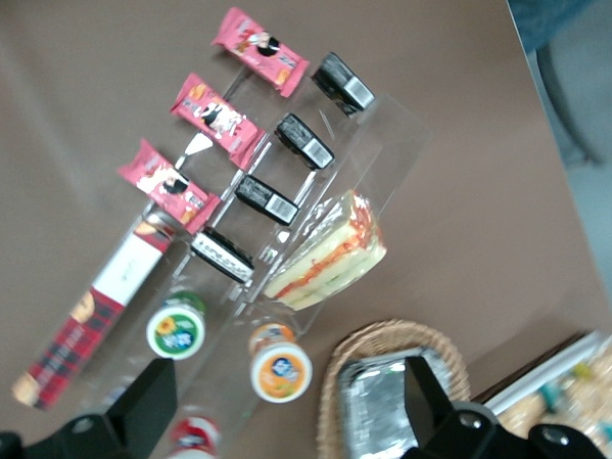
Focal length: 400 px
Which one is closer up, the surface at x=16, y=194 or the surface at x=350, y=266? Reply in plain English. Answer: The surface at x=350, y=266 is in front.
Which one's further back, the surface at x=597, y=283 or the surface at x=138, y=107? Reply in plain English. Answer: The surface at x=597, y=283.
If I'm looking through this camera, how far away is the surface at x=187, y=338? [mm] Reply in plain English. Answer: Roughly 411 millimeters from the viewpoint.
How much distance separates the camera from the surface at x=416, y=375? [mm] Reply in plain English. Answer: I'd estimate 119 millimeters.
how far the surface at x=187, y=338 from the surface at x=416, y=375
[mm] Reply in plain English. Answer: That's roughly 338 millimeters.
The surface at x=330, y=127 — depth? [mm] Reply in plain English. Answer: Around 595 millimeters.
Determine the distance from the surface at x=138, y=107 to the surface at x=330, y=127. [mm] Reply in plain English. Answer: I'd say 273 millimeters.
